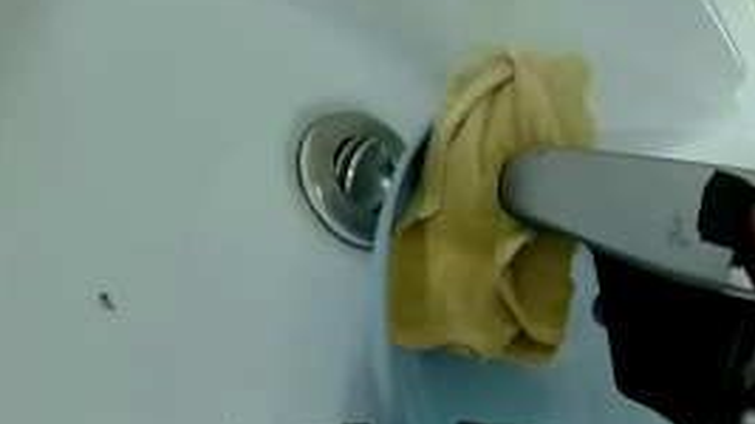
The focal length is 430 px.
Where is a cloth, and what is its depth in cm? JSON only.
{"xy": [479, 281], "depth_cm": 14.0}
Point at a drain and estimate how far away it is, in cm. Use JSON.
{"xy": [349, 156], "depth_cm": 16.2}
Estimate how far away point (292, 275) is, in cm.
13.3
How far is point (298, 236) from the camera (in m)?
0.140
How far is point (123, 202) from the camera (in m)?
0.105
